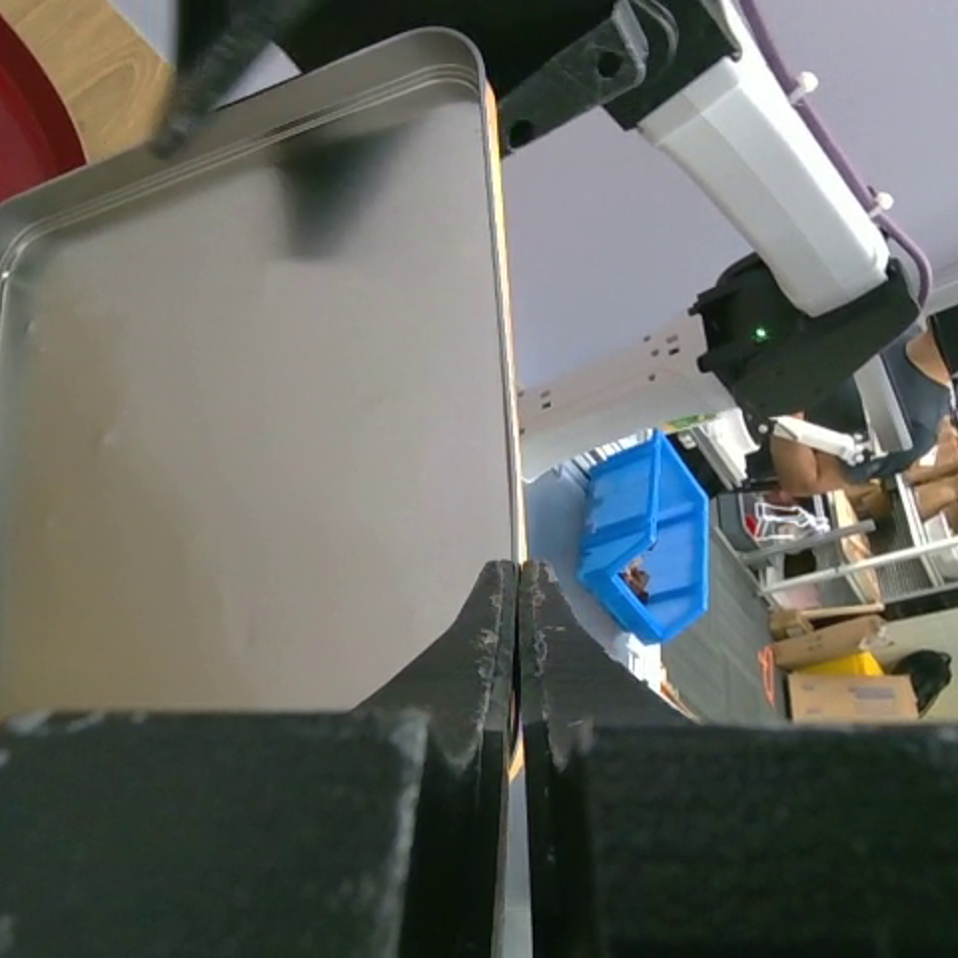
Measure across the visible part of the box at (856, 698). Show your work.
Real span ~ 61.8 cm
Edges: (791, 698), (915, 698)
Span in the image = 915 - 791 = 124 px
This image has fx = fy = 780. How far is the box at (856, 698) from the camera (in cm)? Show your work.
Depth = focal length * real span / span in the image = 780 * 61.8 / 124 = 388.7 cm
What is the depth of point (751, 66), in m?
0.34
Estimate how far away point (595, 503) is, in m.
1.04
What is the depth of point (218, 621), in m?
0.18
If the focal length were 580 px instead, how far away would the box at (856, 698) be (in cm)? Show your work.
Depth = focal length * real span / span in the image = 580 * 61.8 / 124 = 289.1 cm
